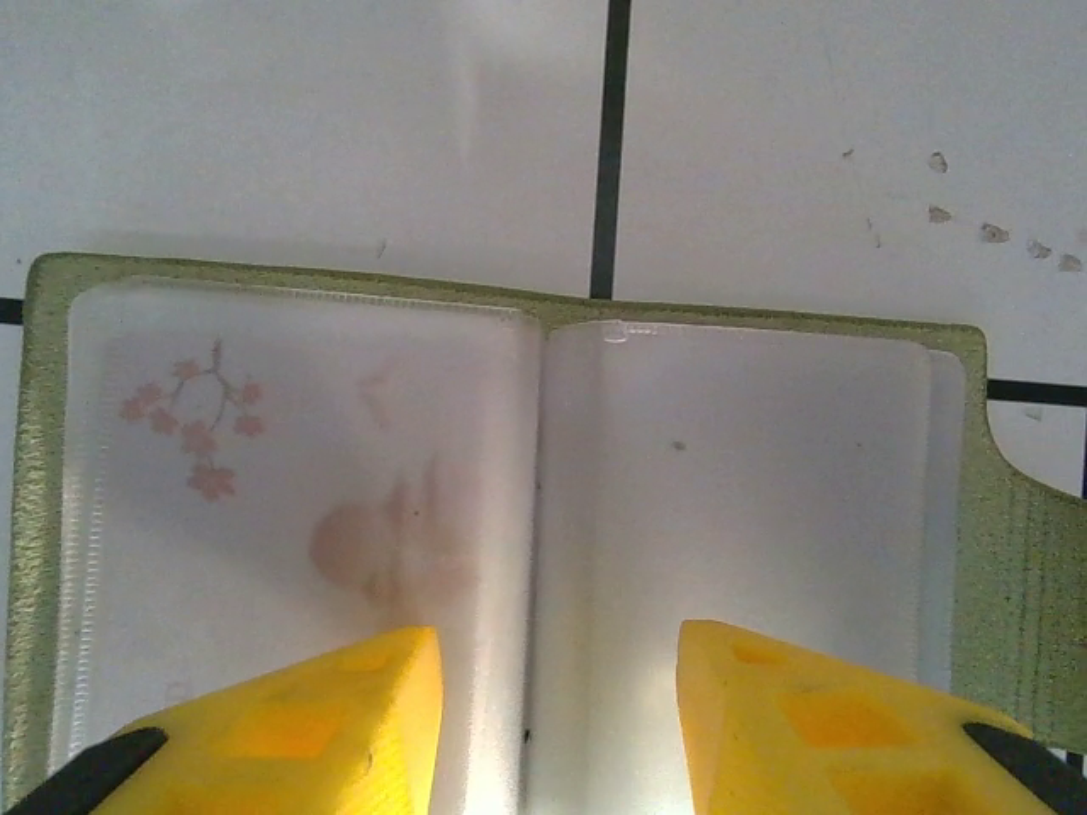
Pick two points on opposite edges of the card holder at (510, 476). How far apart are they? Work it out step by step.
Physical size ≈ 6.7 cm
Edge pixels: (63, 533), (530, 559)
Apparent size = √((530 − 63)² + (559 − 533)²) = 468 px
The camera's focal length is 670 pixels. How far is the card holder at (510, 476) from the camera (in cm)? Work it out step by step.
Distance = focal length × physical size / apparent size = 670 × 6.7 / 468 = 9.6 cm
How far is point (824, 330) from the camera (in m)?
0.116
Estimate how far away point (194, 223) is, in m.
0.106
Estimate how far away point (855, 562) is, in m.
0.113
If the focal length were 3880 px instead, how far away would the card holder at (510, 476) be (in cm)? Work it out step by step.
Distance = focal length × physical size / apparent size = 3880 × 6.7 / 468 = 55.5 cm
